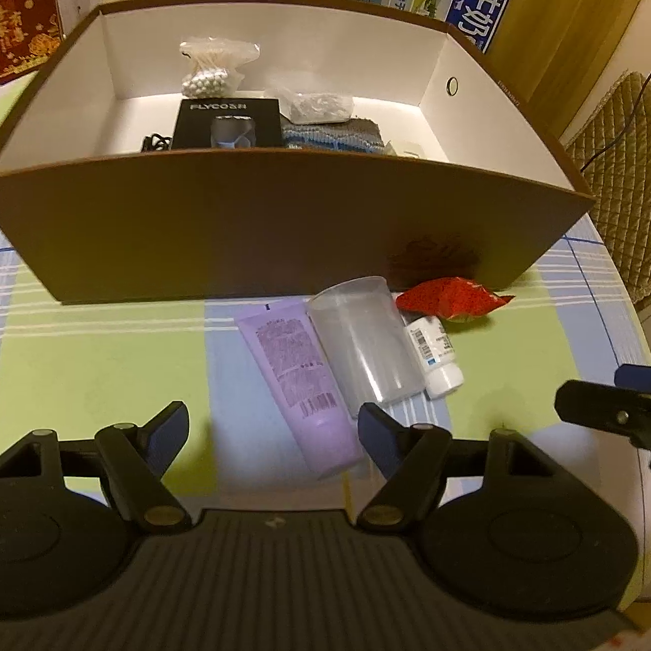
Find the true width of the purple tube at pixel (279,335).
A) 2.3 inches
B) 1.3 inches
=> B) 1.3 inches
